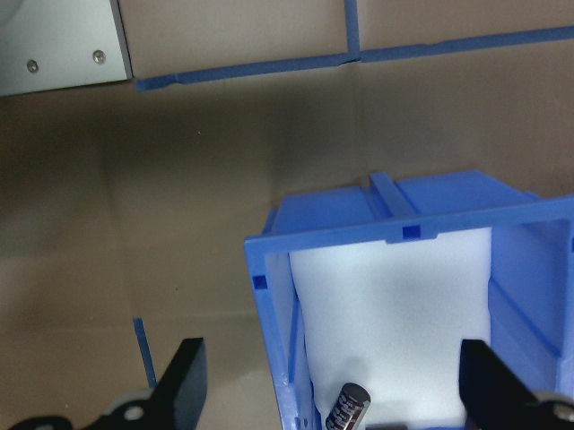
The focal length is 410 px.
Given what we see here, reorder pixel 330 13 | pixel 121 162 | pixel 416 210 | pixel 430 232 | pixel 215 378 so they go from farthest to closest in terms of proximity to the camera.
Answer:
pixel 215 378 → pixel 121 162 → pixel 330 13 → pixel 416 210 → pixel 430 232

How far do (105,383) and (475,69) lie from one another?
1.607 feet

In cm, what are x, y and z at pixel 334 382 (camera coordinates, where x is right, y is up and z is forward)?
(4.4, -16.8, 41.6)

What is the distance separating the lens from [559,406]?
102 mm

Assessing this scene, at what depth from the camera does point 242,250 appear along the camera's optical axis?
40.5 centimetres

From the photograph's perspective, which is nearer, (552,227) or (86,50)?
(552,227)

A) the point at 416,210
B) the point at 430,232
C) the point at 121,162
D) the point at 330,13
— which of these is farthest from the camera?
the point at 121,162

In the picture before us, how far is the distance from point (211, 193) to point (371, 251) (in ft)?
0.517

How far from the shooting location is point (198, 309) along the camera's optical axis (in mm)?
427

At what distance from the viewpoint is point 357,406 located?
15.54 inches

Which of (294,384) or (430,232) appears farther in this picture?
(294,384)

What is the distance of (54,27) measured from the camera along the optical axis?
0.348 m

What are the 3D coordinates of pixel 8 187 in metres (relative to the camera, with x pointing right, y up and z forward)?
(-0.274, 0.027, 0.401)

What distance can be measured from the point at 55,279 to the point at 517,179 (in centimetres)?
46.0

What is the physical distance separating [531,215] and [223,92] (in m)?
0.256

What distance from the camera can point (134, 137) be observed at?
0.379 m

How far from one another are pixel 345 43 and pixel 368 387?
0.329m

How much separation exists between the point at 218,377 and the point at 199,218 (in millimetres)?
182

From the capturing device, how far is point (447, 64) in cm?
34.5

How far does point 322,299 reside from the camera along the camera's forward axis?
38.7 centimetres

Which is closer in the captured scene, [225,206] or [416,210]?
[416,210]

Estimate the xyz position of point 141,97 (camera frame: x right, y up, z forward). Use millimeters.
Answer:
(-133, 105, 369)

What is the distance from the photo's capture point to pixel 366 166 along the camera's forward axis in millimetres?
373
